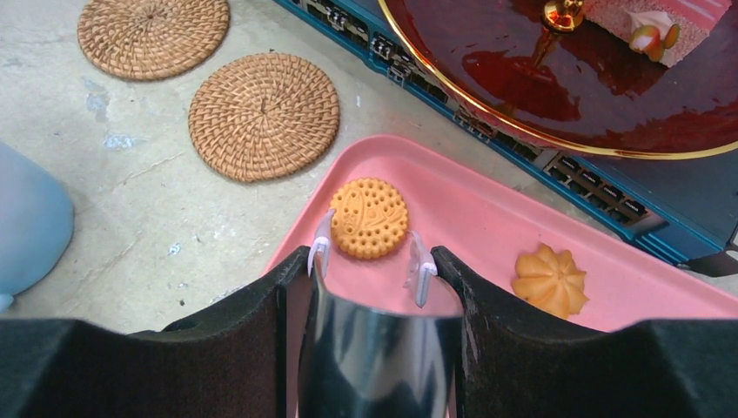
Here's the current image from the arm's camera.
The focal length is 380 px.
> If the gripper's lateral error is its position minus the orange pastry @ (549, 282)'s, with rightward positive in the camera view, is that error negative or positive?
Negative
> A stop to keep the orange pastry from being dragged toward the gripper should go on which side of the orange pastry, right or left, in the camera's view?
Left
